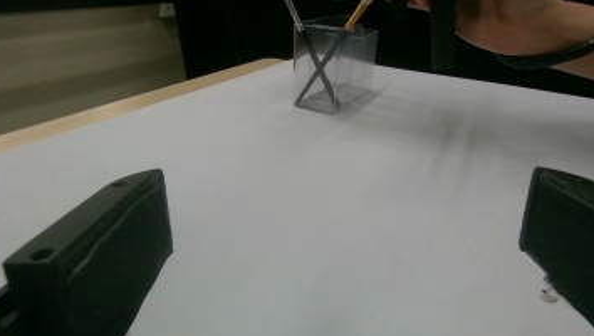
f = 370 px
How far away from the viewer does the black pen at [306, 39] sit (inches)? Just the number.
16.5
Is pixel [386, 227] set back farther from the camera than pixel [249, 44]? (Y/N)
N
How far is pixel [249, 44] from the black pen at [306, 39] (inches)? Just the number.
44.2
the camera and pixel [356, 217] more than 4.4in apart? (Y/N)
Y
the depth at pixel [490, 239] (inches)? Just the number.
9.9
